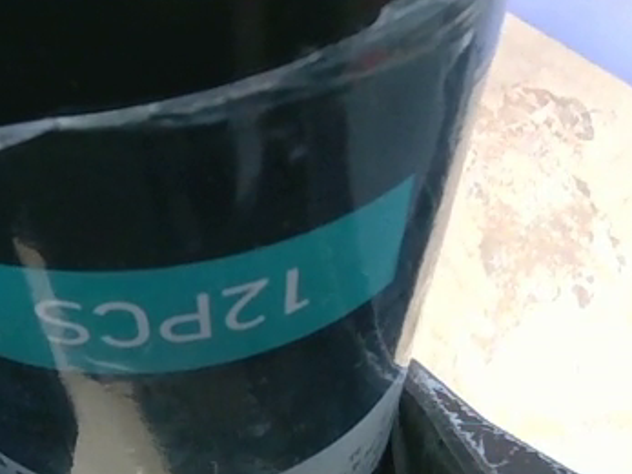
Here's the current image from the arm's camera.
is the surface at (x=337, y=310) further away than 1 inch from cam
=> yes
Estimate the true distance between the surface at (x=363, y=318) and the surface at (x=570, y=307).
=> The direct distance between the surface at (x=363, y=318) and the surface at (x=570, y=307) works out to 19.9 inches.
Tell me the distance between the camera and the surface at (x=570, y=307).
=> The scene depth at the surface at (x=570, y=307) is 21.7 inches.
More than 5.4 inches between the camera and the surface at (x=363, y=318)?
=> no
